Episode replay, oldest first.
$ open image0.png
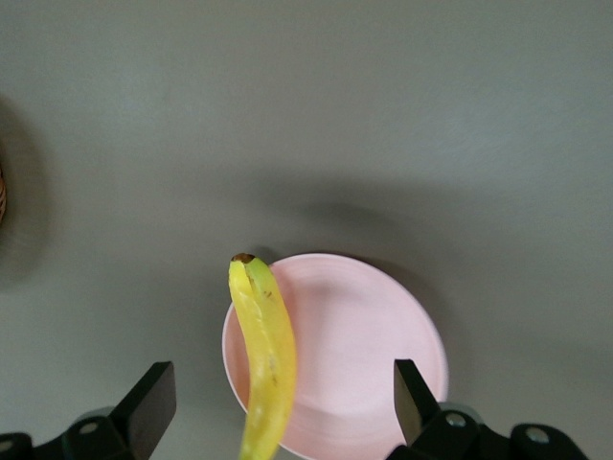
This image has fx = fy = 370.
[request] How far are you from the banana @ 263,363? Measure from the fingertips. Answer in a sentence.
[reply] That's about 0.147 meters.
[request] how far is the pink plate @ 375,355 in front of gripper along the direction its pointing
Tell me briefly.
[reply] About 0.151 meters along the axis.
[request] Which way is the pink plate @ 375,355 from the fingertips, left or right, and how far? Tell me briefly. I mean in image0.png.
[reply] Probably 0.070 meters to the right.
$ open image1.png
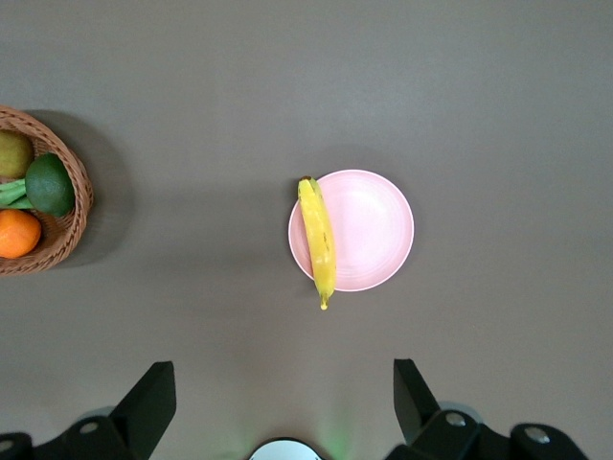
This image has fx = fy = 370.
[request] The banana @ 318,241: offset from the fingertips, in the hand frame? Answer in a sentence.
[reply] That's 0.029 meters to the right, 0.001 meters up and 0.388 meters forward.
